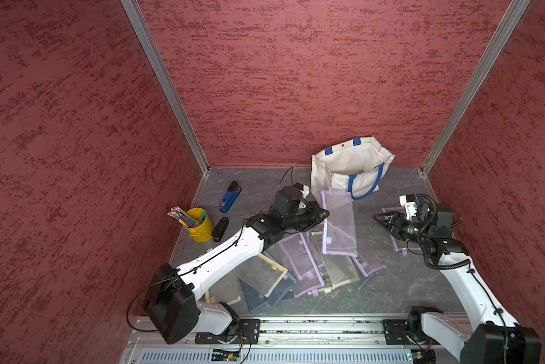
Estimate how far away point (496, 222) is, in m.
0.812
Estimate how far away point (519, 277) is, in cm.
72.5
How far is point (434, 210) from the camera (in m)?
0.620
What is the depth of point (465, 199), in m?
0.975
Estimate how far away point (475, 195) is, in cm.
91.4
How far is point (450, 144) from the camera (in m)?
1.074
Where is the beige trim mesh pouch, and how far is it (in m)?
(268, 274), 0.848 m
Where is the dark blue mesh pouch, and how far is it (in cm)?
(256, 301), 81.0 cm
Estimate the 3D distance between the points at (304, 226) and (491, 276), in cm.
72.9
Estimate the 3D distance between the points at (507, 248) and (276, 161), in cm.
101.1
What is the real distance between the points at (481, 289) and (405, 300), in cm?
40.0
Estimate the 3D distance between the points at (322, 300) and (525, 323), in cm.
62.5
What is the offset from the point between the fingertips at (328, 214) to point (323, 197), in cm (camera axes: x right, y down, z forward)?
-1.4, -5.3, 2.2
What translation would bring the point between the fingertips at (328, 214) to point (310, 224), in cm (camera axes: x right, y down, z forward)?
-6.0, 2.3, -8.0
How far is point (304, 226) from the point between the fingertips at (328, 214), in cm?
12.0
